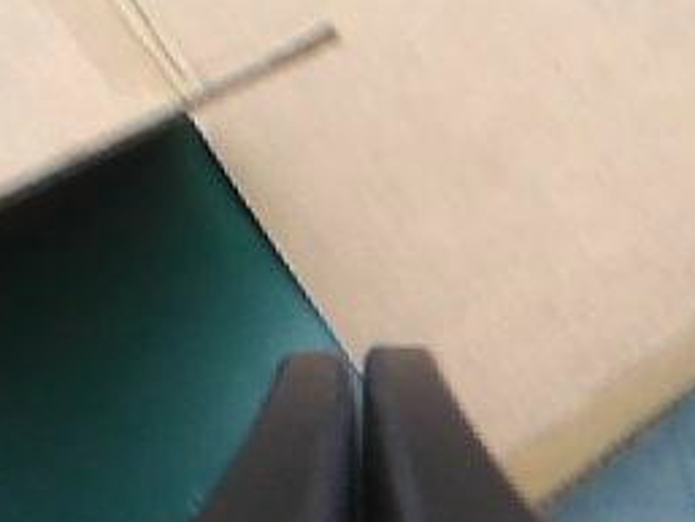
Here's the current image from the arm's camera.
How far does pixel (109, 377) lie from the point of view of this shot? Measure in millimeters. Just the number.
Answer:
301
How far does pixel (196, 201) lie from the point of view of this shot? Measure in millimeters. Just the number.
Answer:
307
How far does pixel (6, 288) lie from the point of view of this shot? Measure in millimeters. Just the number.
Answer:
305
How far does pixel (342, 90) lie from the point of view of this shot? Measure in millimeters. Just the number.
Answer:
308
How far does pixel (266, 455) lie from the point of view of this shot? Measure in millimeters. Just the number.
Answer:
98
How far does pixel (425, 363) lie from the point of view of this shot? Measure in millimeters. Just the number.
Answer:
115
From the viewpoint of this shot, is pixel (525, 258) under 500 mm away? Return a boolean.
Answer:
true
